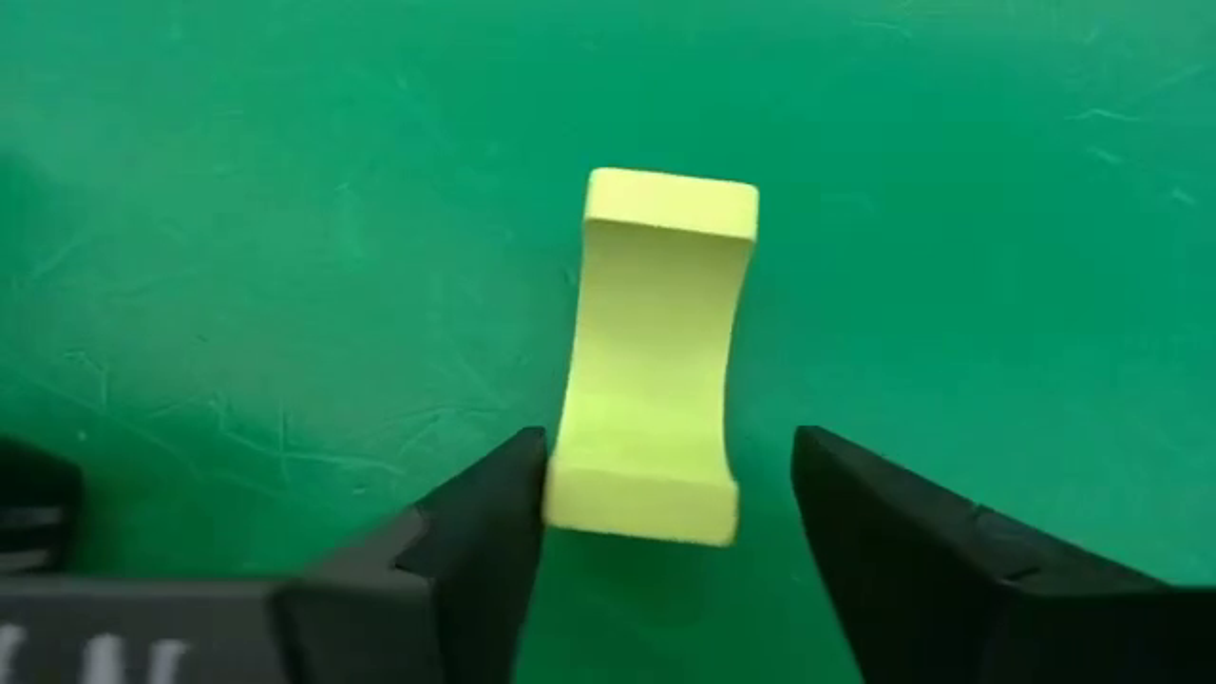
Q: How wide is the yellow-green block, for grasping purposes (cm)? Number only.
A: 2.8
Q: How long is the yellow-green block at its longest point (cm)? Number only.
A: 5.9
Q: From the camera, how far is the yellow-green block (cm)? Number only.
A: 9.5
